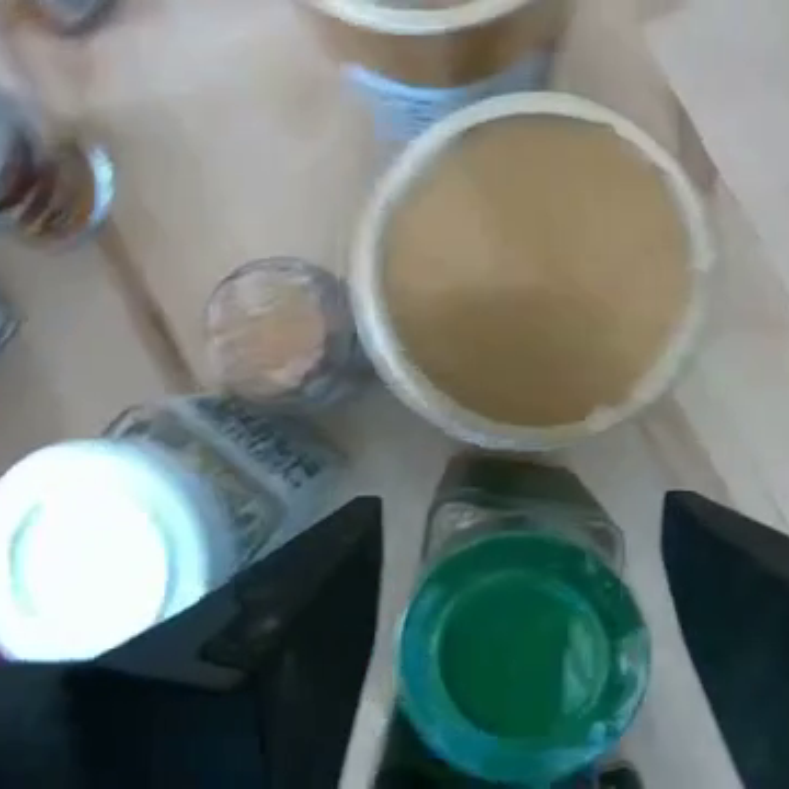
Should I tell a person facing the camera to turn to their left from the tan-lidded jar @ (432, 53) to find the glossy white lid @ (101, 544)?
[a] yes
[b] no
[b] no

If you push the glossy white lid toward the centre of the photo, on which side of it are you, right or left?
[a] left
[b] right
[a] left

